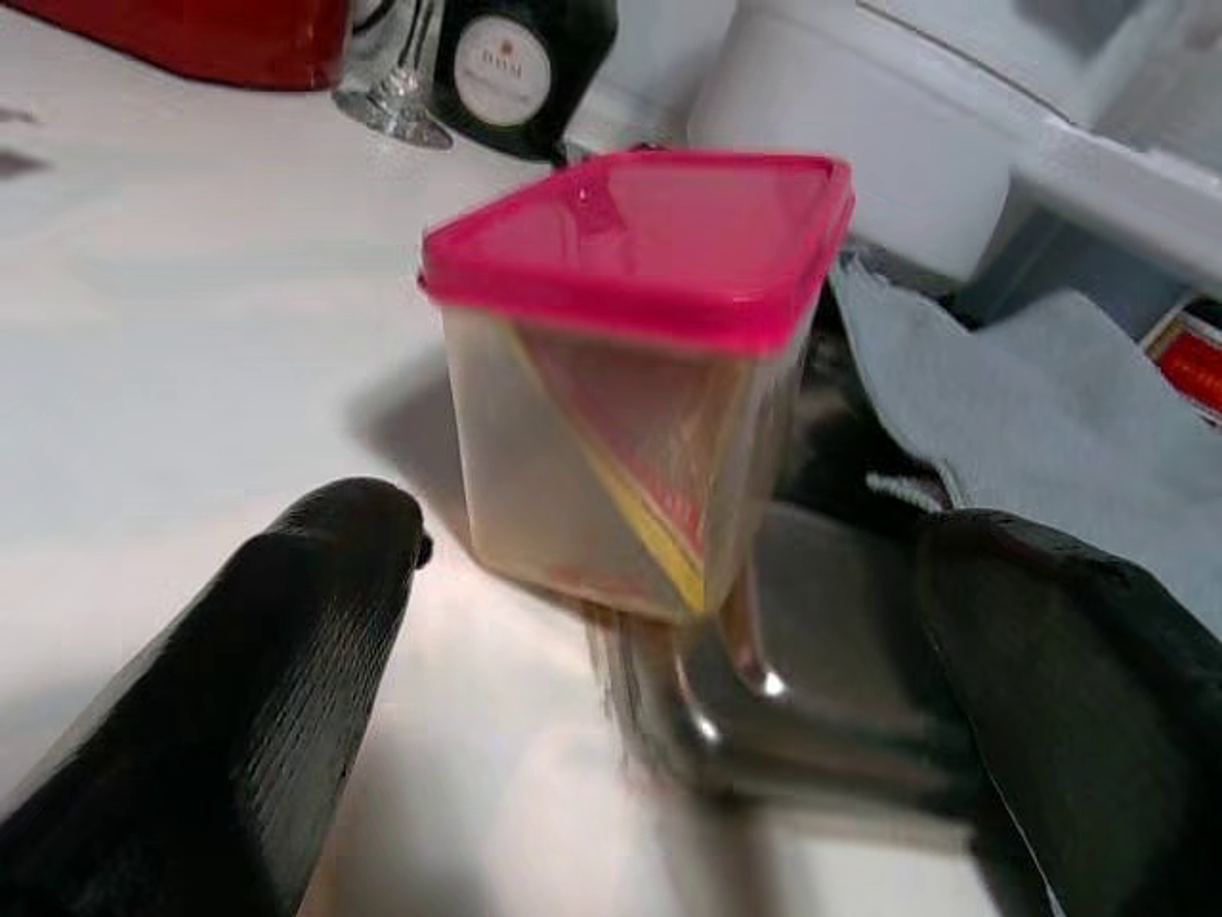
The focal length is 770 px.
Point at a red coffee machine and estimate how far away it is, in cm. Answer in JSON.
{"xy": [239, 42], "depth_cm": 34.2}
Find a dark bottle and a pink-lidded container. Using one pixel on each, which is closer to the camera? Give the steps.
Dark bottle: pixel (520, 62), depth ≈ 43.2 cm
Pink-lidded container: pixel (631, 297), depth ≈ 10.9 cm
Comparison: 10.9 < 43.2
Closer to the camera: pink-lidded container
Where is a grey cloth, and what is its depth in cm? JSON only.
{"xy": [1041, 419], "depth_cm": 25.0}
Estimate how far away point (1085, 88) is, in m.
0.343
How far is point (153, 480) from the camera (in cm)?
13.8
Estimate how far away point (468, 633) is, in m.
0.136
